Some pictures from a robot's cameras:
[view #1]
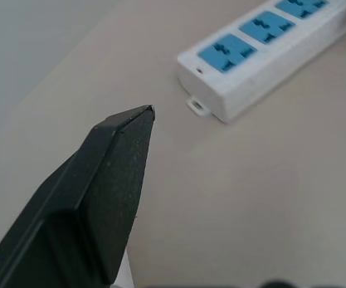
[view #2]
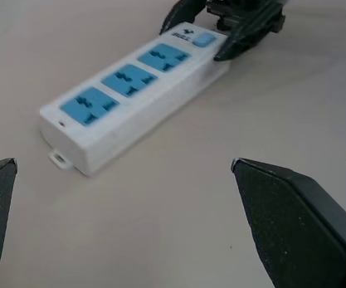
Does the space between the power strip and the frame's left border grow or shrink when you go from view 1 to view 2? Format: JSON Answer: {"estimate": "shrink"}
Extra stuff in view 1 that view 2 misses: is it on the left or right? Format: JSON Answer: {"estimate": "left"}
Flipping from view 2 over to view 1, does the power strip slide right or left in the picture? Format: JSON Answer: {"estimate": "right"}
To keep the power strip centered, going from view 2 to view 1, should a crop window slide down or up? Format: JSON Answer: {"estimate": "up"}
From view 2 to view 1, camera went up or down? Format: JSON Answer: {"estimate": "down"}
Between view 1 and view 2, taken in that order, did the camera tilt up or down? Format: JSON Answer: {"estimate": "up"}
